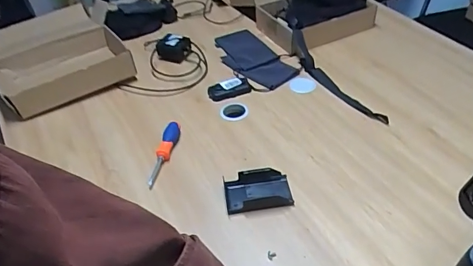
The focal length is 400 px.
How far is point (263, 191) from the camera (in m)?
0.763
